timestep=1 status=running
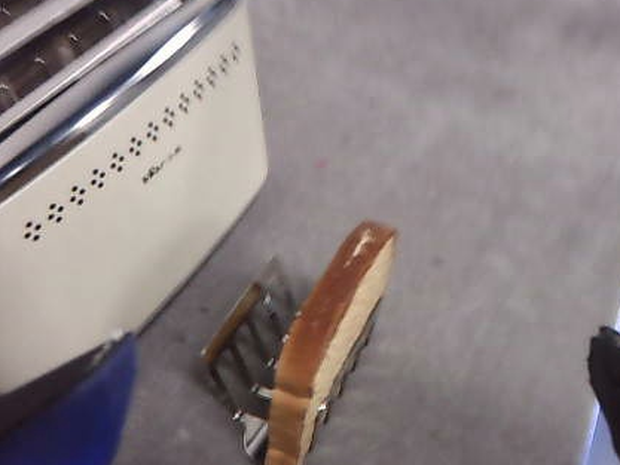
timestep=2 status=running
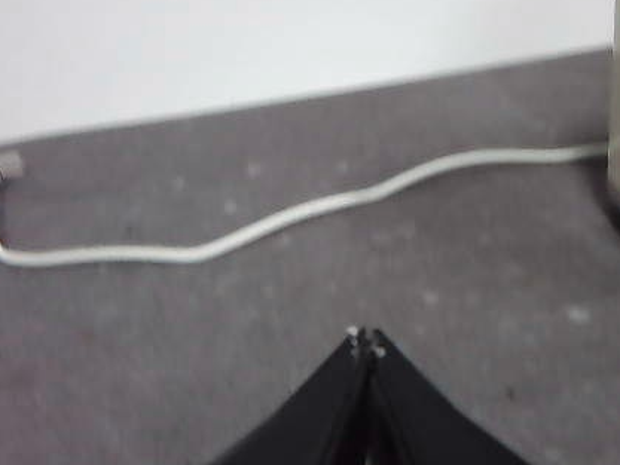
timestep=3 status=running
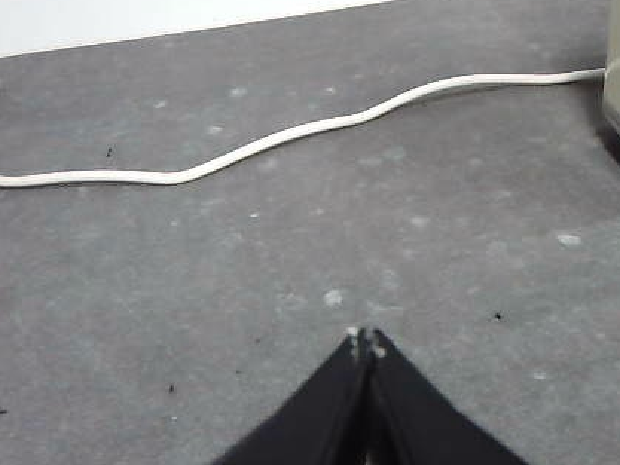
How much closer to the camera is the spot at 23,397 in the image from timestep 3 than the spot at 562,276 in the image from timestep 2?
2.6 in

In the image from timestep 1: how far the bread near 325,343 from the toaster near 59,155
approximately 6.0 in

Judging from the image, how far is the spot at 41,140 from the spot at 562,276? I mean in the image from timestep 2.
approximately 22.3 in

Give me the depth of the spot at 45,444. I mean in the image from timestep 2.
approximately 13.0 in

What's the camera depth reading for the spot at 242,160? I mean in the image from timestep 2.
approximately 23.5 in

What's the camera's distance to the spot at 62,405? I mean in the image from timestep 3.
approximately 11.8 in

